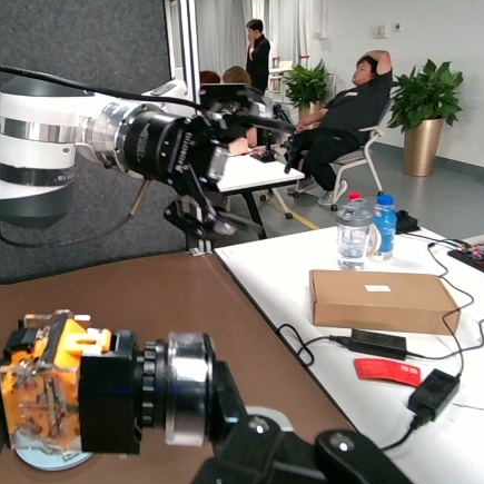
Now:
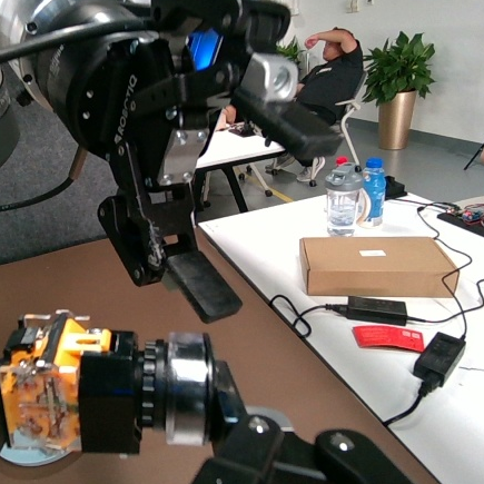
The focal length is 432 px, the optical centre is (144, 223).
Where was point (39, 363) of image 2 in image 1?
moved
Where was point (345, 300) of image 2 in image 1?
[348, 333]
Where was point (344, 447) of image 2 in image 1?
on the gripper
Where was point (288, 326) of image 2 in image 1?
[293, 354]
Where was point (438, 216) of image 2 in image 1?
[449, 253]
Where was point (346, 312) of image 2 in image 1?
[348, 344]
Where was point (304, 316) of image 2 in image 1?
[308, 346]
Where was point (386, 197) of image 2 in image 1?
[397, 232]
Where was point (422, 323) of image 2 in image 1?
[420, 358]
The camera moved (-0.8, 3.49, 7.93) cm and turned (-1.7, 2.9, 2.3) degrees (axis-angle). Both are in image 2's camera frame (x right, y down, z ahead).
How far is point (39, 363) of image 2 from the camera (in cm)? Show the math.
Same point in image 1: it moved, so can't triangulate
Estimated depth ~ 12.7 cm
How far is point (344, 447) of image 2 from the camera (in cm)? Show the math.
Same point in image 1: it moves with the camera, so can't triangulate
Estimated depth ~ 10.0 cm
